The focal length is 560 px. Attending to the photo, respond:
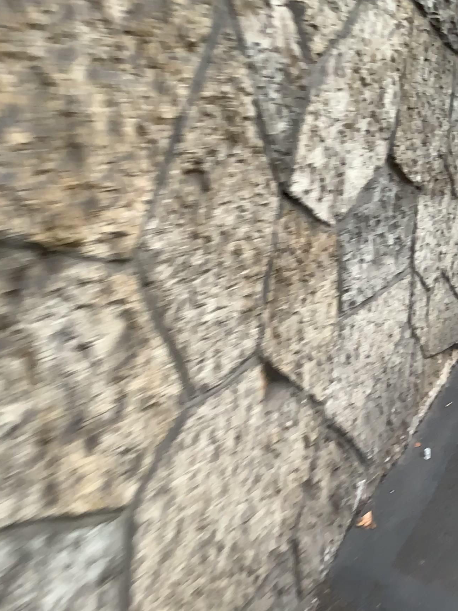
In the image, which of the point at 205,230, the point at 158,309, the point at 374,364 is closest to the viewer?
the point at 158,309

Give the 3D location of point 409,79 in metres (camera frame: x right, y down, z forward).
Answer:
(0.46, -0.58, 1.43)

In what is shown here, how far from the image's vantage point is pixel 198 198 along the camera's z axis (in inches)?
33.1

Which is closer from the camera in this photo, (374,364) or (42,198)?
(42,198)

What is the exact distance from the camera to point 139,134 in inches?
28.4

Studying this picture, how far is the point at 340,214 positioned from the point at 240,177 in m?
0.41

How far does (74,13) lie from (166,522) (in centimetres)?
74

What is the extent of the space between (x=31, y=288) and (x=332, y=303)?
0.81 meters

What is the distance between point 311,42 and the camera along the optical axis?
1.02 meters

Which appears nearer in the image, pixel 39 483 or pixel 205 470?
pixel 39 483

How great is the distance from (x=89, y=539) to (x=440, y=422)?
1.55 metres

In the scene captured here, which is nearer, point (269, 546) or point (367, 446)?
point (269, 546)

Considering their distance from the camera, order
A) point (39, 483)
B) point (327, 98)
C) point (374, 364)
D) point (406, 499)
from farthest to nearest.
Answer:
1. point (406, 499)
2. point (374, 364)
3. point (327, 98)
4. point (39, 483)

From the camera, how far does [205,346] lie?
36.5 inches

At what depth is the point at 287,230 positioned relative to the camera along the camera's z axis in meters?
1.07

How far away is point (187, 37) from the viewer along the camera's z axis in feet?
2.52

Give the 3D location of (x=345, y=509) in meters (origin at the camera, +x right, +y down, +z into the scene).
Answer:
(0.33, 0.58, 1.61)

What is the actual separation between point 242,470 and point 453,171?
1.18 metres

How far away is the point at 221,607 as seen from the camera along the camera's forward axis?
43.4 inches

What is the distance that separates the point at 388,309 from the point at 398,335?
153 mm

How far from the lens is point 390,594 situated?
4.77 ft

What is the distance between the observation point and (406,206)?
1596mm

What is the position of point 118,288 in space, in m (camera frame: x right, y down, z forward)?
(-0.15, -0.02, 0.74)
